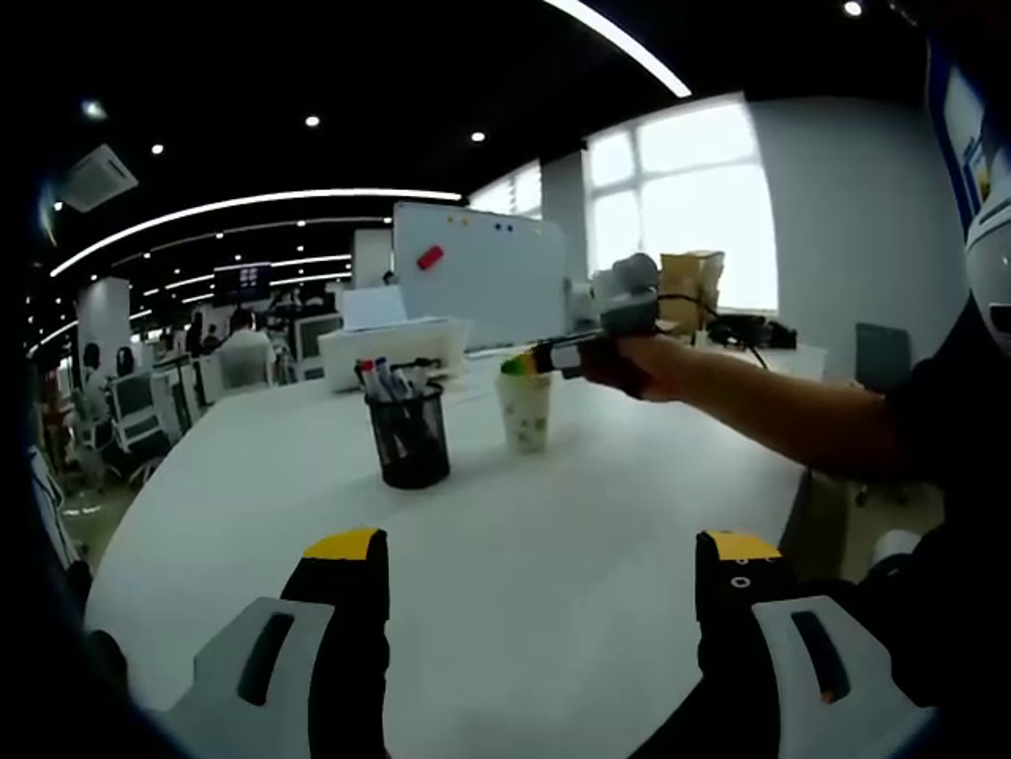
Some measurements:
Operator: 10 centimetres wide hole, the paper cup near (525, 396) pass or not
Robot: yes
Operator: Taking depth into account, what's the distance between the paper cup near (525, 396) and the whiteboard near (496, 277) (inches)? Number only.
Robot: 44.6
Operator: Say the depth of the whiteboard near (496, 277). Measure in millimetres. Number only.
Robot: 1401
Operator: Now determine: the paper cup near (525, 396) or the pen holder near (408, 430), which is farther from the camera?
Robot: paper cup
